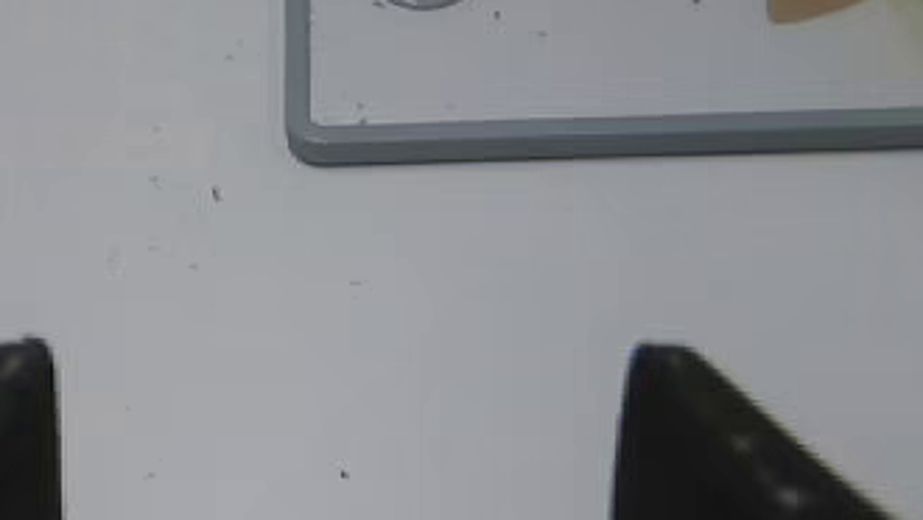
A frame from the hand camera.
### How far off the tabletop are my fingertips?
225 mm

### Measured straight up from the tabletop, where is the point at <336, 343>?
0 mm

